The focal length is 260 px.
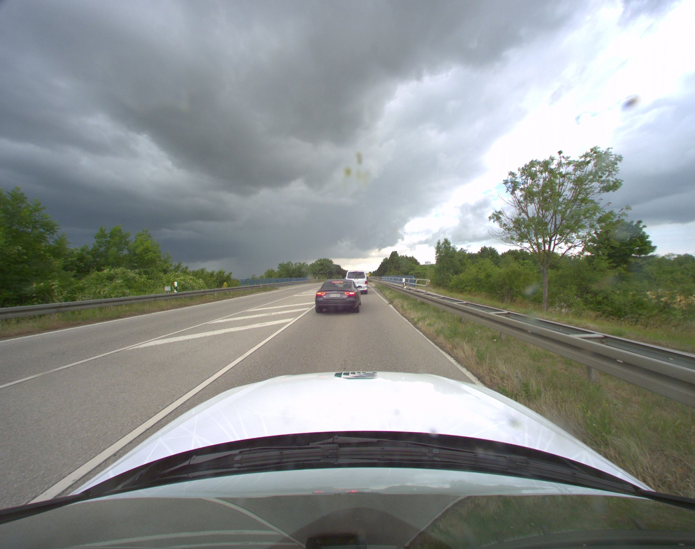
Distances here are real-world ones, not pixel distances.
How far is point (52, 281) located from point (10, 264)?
1.26 m

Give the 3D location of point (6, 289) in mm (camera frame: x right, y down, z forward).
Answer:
(-13761, 648, 10339)

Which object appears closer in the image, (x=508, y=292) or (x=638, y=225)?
(x=508, y=292)

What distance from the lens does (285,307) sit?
1311 cm

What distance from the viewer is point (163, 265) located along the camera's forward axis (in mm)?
19584

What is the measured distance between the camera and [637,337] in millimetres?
5795

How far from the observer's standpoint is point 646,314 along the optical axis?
8371 millimetres

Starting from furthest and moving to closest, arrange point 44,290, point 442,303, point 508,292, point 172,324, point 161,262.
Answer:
point 161,262, point 508,292, point 44,290, point 172,324, point 442,303

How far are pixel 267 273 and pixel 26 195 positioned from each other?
47048 mm

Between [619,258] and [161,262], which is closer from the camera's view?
[161,262]

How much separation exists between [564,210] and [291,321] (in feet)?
34.0

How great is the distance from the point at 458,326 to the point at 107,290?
53.3 ft

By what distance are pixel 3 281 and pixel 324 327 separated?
40.7 ft

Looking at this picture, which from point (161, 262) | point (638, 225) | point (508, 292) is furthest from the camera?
point (638, 225)

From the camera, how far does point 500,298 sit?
1389 centimetres

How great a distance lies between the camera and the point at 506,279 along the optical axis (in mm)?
13671

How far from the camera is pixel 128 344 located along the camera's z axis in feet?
19.9

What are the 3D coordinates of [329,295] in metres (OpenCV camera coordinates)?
(-0.88, 0.88, 10.20)

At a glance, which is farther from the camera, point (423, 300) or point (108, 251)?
point (108, 251)

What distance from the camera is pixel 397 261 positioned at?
6425 centimetres

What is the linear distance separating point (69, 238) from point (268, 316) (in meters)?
9.24

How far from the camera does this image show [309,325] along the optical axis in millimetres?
8217

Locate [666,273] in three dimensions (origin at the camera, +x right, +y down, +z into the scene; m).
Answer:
(9.97, 0.02, 8.24)
